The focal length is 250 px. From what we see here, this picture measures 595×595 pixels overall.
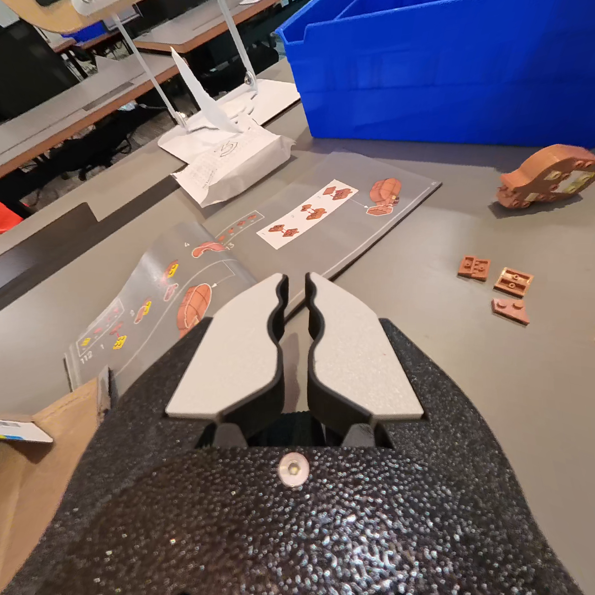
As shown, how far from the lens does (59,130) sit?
3.620 feet

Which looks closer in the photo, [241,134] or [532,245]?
[532,245]

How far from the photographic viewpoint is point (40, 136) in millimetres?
1125

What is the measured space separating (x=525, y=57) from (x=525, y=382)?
225 millimetres

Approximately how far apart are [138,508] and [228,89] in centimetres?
234.0

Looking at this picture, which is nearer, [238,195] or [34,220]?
[238,195]

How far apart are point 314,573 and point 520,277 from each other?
19.8cm

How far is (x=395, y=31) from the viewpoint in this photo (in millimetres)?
197

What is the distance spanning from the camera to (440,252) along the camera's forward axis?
0.190m

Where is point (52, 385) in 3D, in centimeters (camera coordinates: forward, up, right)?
(21.1, -7.3, -20.5)

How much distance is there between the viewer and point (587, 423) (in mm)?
122

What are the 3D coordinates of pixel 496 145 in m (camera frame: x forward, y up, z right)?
(0.235, 0.142, 0.185)

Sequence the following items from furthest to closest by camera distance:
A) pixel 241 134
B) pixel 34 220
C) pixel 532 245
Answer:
pixel 34 220 → pixel 241 134 → pixel 532 245

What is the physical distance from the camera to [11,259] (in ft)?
1.113

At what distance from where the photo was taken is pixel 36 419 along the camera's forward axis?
0.193m

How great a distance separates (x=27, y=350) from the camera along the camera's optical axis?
0.789ft

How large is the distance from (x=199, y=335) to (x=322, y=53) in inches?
11.22

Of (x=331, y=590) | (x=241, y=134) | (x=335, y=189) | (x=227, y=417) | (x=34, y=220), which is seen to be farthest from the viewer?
(x=34, y=220)

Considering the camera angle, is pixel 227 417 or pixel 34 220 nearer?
pixel 227 417

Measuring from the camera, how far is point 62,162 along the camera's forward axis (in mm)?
1229

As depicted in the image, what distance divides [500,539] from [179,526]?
0.052m

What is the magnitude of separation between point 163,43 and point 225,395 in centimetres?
197.6

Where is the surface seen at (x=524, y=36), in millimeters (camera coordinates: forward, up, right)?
(171, 177, 154)
